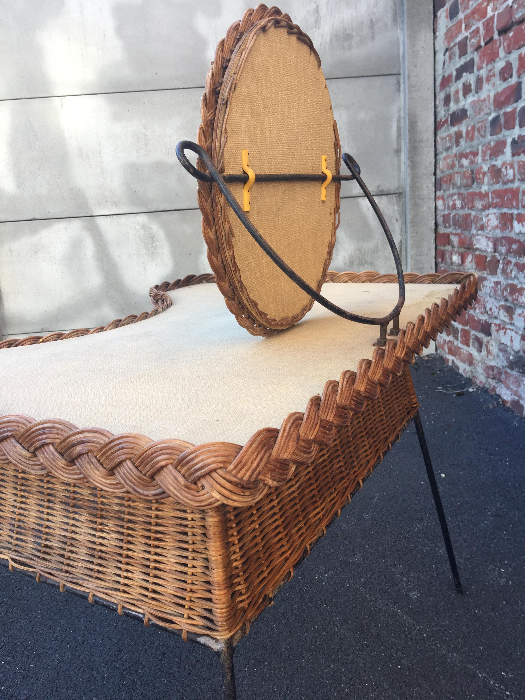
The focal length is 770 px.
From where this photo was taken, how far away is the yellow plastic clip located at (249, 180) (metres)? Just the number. 1.3
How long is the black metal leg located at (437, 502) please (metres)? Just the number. 0.4
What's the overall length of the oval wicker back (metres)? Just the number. 0.6
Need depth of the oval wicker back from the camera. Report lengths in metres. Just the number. 1.3
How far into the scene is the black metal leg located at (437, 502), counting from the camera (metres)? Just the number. 1.8
